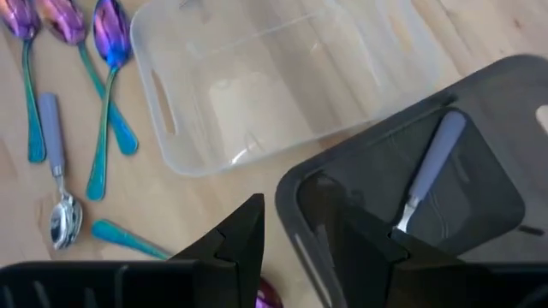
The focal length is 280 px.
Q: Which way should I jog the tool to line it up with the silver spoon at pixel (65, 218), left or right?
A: Should be left.
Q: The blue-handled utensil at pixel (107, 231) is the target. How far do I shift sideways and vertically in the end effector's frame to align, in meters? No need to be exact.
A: It's 0.17 m left and 0.11 m down.
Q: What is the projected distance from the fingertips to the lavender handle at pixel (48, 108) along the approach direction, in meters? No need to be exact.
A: Around 0.20 m forward.
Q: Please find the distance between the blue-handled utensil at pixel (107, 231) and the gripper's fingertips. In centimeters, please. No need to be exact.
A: 25 cm, roughly.
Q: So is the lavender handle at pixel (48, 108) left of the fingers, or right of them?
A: It's left for the lavender handle at pixel (48, 108).
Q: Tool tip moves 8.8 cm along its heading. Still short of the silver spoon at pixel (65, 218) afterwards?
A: Yep
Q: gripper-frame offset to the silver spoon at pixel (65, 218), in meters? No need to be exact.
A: Move the gripper 0.21 m left, 0.09 m down and 0.13 m forward.
